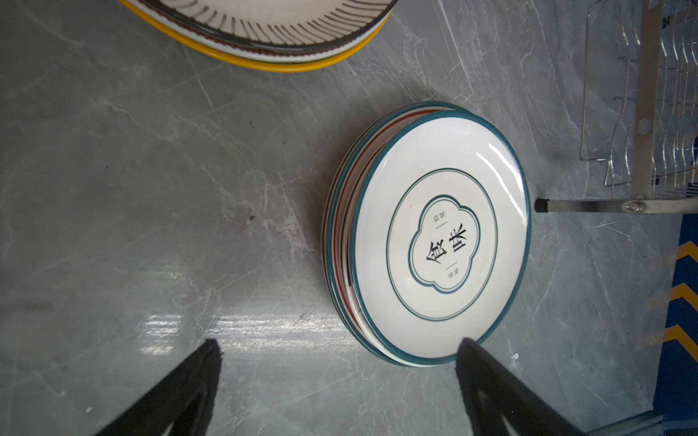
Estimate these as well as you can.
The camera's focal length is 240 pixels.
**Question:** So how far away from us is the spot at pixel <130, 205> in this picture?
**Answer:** 143 millimeters.

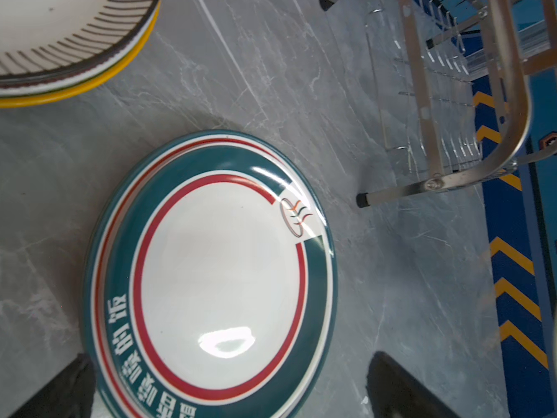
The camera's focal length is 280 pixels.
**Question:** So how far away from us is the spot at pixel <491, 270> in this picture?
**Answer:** 650 millimeters.

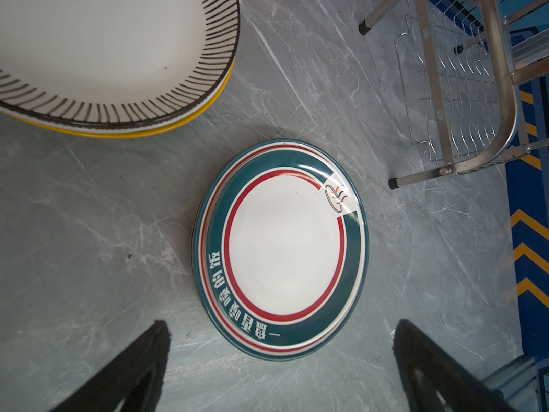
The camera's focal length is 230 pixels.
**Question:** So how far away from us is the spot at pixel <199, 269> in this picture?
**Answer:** 184 millimeters.

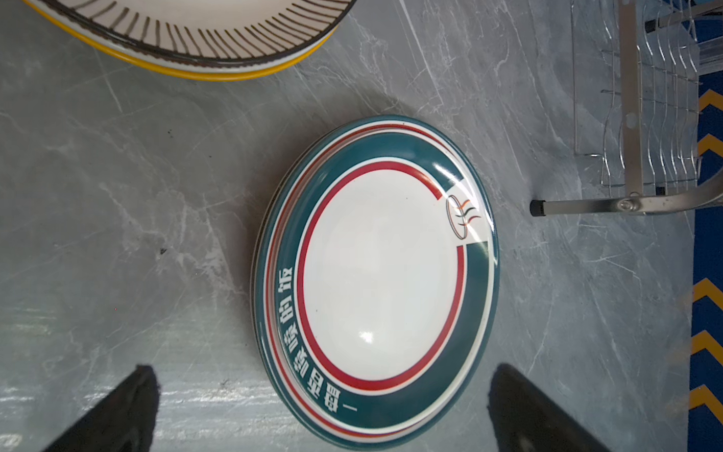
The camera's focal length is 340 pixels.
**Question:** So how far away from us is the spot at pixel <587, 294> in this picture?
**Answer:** 439 millimeters.

